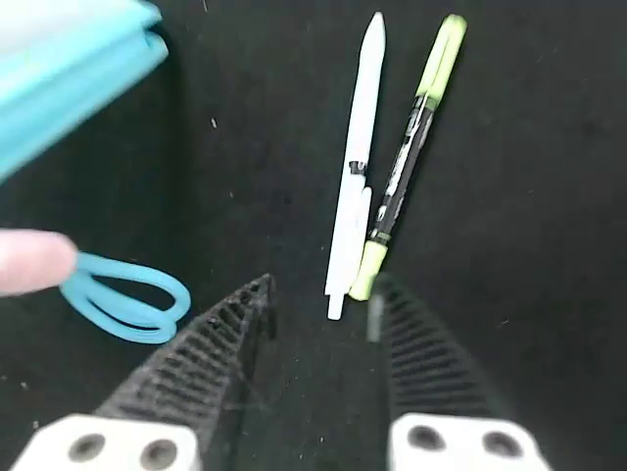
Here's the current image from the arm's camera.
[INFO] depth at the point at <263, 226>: 0.210 m
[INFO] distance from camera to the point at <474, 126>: 0.215 m
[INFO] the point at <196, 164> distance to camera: 0.214 m
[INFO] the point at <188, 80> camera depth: 0.218 m
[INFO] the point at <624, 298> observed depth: 0.206 m
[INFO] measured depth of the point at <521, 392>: 0.202 m
